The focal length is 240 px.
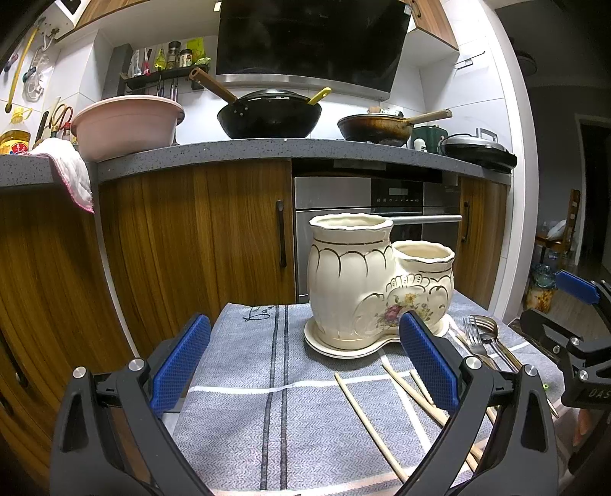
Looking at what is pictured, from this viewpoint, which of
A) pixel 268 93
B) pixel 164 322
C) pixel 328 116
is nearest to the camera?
pixel 164 322

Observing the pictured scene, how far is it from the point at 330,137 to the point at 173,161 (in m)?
0.88

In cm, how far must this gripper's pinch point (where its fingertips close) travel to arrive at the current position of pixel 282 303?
45.5

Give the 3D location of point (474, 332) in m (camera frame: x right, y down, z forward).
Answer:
(0.240, 0.115, 0.248)

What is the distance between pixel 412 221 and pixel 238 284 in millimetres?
472

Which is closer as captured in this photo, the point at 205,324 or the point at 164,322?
the point at 205,324

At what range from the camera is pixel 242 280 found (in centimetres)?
52.9

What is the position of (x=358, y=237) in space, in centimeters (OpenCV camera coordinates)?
(4.8, -1.1, 19.7)

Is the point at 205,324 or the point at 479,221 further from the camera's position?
the point at 479,221

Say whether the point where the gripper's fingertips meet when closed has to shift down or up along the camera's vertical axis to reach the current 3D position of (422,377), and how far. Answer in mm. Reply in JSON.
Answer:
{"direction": "down", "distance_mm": 18}

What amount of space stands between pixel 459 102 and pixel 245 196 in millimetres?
1293

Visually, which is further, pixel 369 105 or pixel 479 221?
pixel 369 105

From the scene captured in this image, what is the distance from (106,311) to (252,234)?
1.347 feet

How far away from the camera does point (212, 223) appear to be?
1.569ft

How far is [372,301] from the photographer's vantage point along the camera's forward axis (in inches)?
8.12

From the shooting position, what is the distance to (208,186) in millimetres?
456

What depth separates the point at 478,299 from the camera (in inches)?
34.17

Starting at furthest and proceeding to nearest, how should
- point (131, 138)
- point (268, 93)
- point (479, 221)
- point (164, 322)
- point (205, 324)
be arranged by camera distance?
point (479, 221), point (268, 93), point (164, 322), point (131, 138), point (205, 324)

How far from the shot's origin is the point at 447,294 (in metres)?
0.21

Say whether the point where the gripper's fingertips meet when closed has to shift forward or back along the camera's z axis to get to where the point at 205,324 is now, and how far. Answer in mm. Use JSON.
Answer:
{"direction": "back", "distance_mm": 26}

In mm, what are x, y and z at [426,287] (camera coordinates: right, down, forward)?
(125, 38, 213)

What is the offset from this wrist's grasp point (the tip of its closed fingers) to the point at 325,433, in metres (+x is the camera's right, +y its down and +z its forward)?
(0.020, 0.117, 0.020)

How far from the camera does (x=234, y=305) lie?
1.243 feet

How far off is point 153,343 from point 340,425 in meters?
0.56

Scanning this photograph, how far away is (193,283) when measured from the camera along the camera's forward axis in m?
0.50

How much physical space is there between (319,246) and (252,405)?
6.50 inches

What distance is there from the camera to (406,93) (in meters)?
1.11
